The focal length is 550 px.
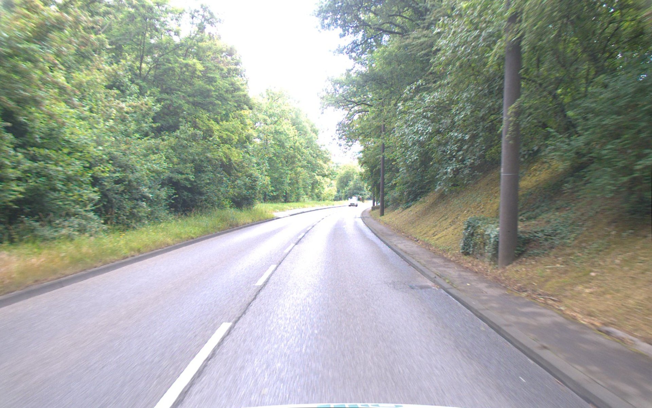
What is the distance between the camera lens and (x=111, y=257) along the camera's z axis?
12.1 m

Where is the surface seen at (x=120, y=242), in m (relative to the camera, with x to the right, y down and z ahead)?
(-5.14, 0.98, 13.36)

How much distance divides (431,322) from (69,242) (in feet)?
27.1

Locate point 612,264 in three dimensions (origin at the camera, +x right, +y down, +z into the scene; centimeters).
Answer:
(426, 92, 833)

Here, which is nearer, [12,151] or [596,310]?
[596,310]

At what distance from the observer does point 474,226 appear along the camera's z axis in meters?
13.1

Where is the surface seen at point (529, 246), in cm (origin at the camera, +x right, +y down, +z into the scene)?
(394, 87, 1093)

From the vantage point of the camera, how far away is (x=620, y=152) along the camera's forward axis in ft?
34.7

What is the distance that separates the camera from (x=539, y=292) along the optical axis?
8.59 m

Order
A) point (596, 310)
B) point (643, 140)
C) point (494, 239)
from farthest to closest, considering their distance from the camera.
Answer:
point (494, 239), point (643, 140), point (596, 310)

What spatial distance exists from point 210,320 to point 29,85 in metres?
5.19

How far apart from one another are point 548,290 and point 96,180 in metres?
12.2

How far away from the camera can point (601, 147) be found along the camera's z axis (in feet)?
29.4

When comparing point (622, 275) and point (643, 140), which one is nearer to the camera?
point (622, 275)

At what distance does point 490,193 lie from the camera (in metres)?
19.4

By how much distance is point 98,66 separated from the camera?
17982mm

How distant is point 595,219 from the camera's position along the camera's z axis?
34.1 feet

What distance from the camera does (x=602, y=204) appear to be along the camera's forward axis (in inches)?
418

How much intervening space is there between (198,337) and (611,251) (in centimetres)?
662

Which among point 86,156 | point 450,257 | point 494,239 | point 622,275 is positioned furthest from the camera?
point 450,257

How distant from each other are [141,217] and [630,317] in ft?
48.7

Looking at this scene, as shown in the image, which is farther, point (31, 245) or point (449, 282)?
point (31, 245)

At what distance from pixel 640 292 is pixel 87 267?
9.42 m
